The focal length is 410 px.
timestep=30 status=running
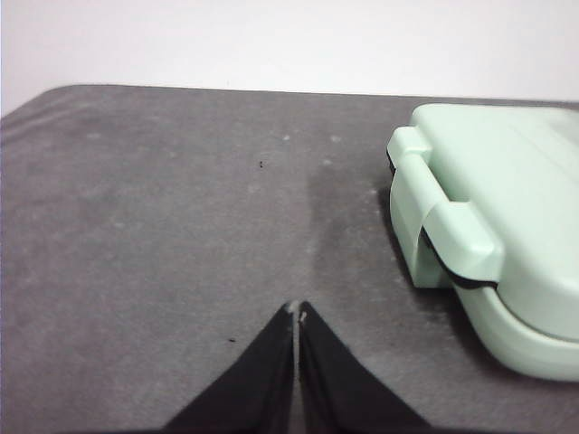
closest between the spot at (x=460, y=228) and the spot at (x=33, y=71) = spot at (x=460, y=228)
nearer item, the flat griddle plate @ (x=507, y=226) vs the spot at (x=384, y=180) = flat griddle plate @ (x=507, y=226)
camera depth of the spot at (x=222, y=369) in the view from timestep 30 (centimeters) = 23.7
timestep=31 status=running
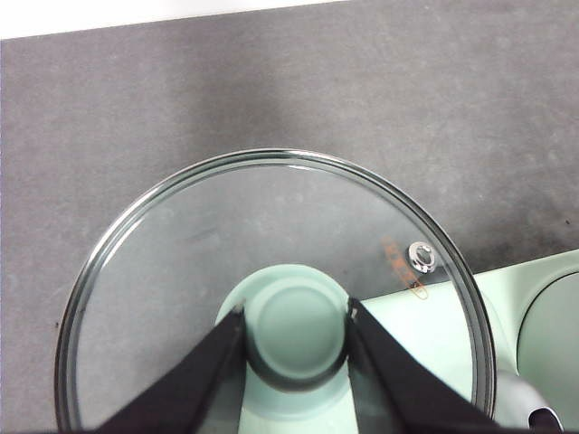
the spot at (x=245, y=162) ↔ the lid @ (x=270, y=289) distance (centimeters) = 7.4
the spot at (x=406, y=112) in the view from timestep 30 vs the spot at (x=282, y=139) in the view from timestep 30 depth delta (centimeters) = 10.3
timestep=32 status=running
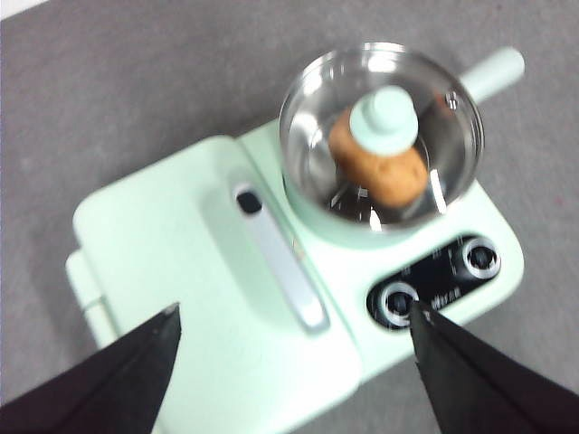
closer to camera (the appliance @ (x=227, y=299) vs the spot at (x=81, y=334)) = appliance @ (x=227, y=299)
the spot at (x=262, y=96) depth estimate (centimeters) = 48.6
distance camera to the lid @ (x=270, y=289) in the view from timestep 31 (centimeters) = 11.6
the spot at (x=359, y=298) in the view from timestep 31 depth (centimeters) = 17.4
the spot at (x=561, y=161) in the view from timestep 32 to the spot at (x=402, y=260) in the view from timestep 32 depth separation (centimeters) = 8.6
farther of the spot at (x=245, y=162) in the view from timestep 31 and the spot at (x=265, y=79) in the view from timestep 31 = spot at (x=265, y=79) in the view from timestep 31
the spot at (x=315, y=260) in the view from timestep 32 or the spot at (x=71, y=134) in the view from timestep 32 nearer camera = spot at (x=315, y=260) in the view from timestep 32
